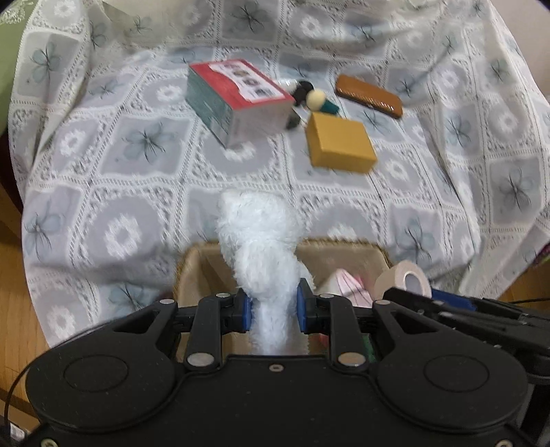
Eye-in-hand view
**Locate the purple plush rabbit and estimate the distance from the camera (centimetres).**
not visible

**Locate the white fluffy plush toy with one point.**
x=260, y=237

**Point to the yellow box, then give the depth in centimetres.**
x=339, y=146, 31.8 cm

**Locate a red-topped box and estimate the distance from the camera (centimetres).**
x=237, y=100, 27.6 cm

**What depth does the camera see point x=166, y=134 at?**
30.5 cm

